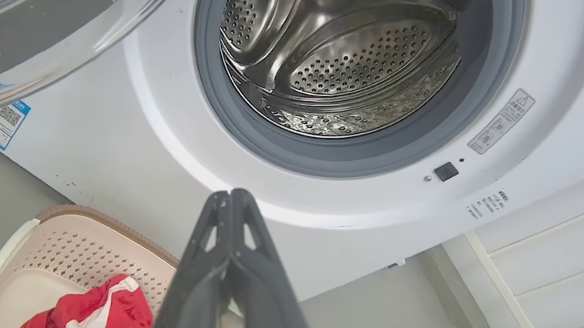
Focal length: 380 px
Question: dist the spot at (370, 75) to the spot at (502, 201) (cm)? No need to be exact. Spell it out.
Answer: forty-two centimetres

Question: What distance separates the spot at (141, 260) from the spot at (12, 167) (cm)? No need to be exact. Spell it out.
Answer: twenty-six centimetres

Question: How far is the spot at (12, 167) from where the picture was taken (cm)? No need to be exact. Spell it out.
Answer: fifty-four centimetres

